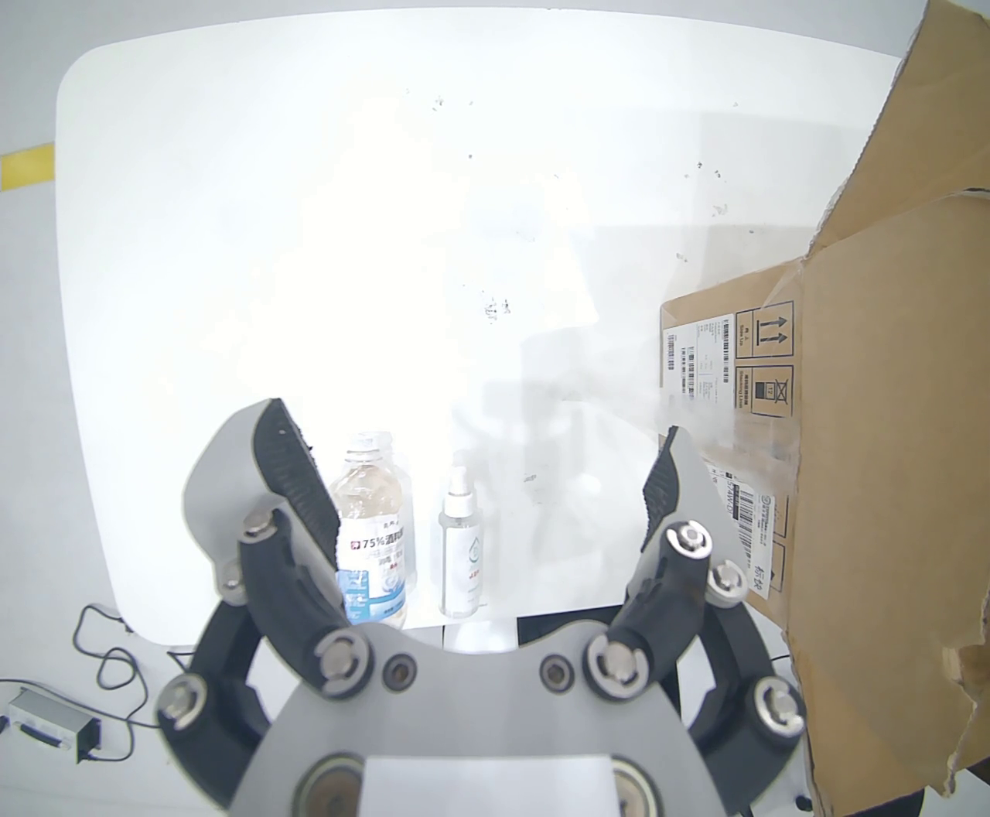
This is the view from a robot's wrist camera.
End to end, the small white spray bottle at [459, 520] spans about 140mm.
To grasp the small white spray bottle at [459, 520], the gripper must open about 37mm.
From where the picture was taken, the small white spray bottle at [459, 520] is about 335mm away.
